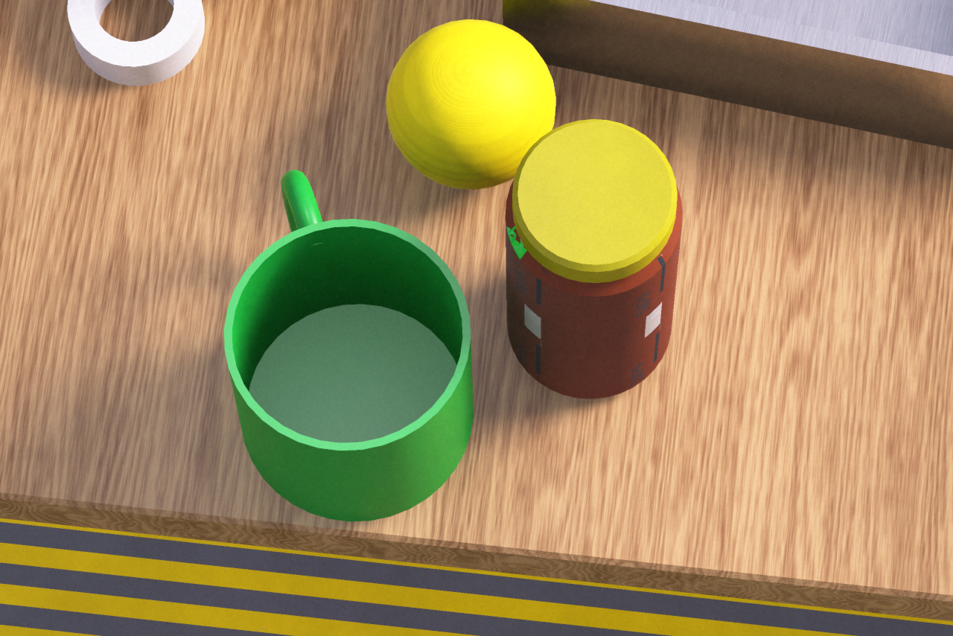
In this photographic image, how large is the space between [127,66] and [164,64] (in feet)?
0.049

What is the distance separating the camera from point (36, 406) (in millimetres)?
1518

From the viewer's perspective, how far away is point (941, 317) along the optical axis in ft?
5.006

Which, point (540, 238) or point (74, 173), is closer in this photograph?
point (540, 238)

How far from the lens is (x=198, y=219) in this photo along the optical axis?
5.067 ft

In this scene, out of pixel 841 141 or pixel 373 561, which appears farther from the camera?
pixel 373 561

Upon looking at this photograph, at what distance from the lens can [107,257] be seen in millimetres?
1539

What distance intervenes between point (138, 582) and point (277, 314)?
0.939 meters

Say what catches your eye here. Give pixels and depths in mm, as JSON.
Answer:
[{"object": "jar", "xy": [592, 258], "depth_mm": 1388}, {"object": "mug", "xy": [350, 364], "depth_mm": 1518}]

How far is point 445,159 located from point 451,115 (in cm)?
1.9

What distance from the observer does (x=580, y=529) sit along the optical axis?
4.912 ft

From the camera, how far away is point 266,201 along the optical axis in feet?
5.074

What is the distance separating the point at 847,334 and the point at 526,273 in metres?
0.169

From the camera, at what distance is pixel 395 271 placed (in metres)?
1.484

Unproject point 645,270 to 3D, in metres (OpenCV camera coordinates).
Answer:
(0.061, -0.017, 1.405)

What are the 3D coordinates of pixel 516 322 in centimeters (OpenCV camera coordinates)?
(1.5, 0.2, 147.9)

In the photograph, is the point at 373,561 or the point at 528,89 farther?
the point at 373,561

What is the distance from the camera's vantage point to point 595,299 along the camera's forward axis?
1407 mm
